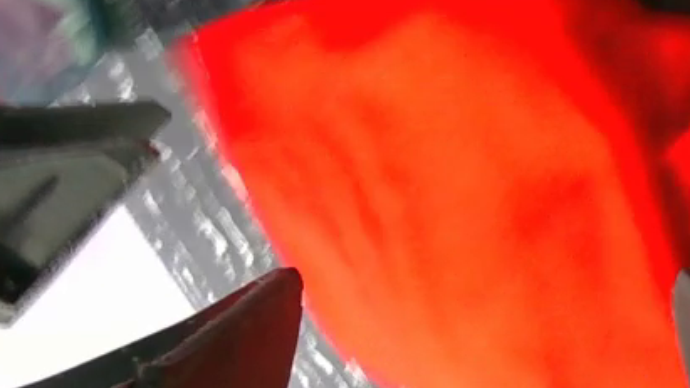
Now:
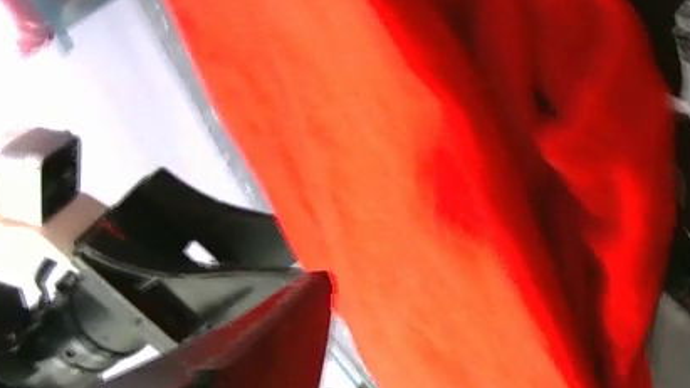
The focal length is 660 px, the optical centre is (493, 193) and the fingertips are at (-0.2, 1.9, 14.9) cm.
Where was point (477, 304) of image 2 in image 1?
[584, 298]
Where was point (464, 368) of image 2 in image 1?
[556, 355]
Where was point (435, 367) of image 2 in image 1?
[518, 362]
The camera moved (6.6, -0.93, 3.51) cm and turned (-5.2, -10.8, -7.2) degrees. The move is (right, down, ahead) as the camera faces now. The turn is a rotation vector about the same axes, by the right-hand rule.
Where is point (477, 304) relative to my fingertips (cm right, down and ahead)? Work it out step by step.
Same point in image 1: (584, 298)
Lens distortion: small
Corrected for the turn = (584, 298) rotated by (5.2, 10.8, 7.2) degrees = (703, 259)
Parallax in x = 703 - 477 = 226 px
Pixels from centre = 703 - 493 = 210 px
Depth = (focal length * move right - pixels from centre * move ahead) / parallax = (660 * 6.6 - 210 * 3.51) / 226 = (4356 - 737.1) / 226 = 3618.9 / 226 = 16.0 cm
Right of the camera = (x - centre x) * depth / focal length = (477 - 493) * 16.0 / 660 = -0.4 cm
Down from the camera = (y - centre y) * depth / focal length = (304 - 193) * 16.0 / 660 = 2.7 cm
From the fingertips = (right, down, depth) - fingertips = (-0.4, 2.7, 16.0) - (-0.2, 1.9, 14.9) = (-0.2, 0.8, 1.1) cm
Would the fingertips close on that exact spot? maybe
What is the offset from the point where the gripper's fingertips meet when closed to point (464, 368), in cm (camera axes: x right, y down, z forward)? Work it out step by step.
Same point in image 1: (556, 355)
Lens distortion: small
Corrected for the turn = (556, 355) rotated by (5.2, 10.8, 7.2) degrees = (665, 312)
Parallax in x = 665 - 464 = 201 px
Pixels from centre = 665 - 493 = 172 px
Depth = (focal length * move right - pixels from centre * move ahead) / parallax = (660 * 6.6 - 172 * 3.51) / 201 = (4356 - 603.72) / 201 = 3752.28 / 201 = 18.7 cm
Right of the camera = (x - centre x) * depth / focal length = (464 - 493) * 18.7 / 660 = -0.8 cm
Down from the camera = (y - centre y) * depth / focal length = (368 - 193) * 18.7 / 660 = 5.0 cm
From the fingertips = (right, down, depth) - fingertips = (-0.8, 5.0, 18.7) - (-0.2, 1.9, 14.9) = (-0.6, 3.1, 3.8) cm
Would the fingertips close on that exact spot? no
